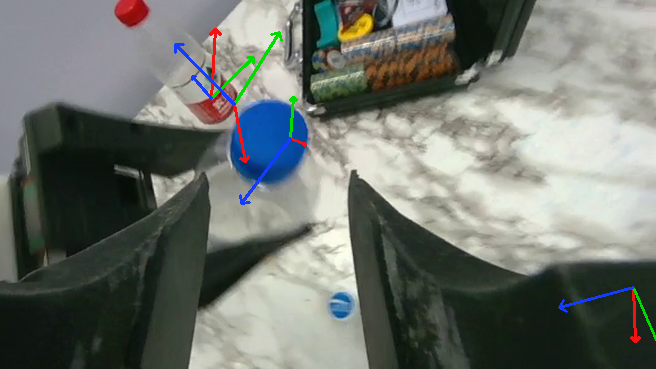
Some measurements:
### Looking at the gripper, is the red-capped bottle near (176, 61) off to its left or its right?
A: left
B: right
A

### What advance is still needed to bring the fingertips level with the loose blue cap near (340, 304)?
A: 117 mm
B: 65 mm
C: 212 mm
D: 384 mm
B

